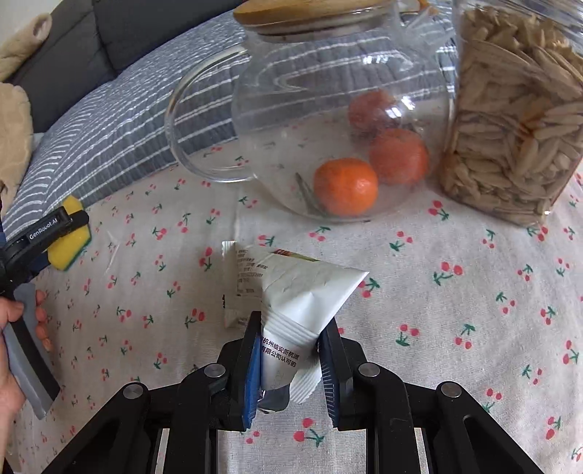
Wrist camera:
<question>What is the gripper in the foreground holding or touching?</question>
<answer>A crumpled white wrapper</answer>
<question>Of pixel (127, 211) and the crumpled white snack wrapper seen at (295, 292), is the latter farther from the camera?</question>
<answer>no</answer>
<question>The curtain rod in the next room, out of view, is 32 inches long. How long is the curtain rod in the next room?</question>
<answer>32 inches</answer>
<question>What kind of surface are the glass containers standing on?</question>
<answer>They stand on a table covered with a pale cloth printed with small red cherries and green leaves.</answer>
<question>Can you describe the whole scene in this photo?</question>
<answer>A black two-jawed gripper holds a crumpled white wrapper above a table with a patterned cloth. Behind it are a clear glass pitcher with orange fruits showing in it and a clear jar of pale brown, elongated pieces. On the left, a hand holds another device near a yellow and green sponge, with striped fabric in the background.</answer>
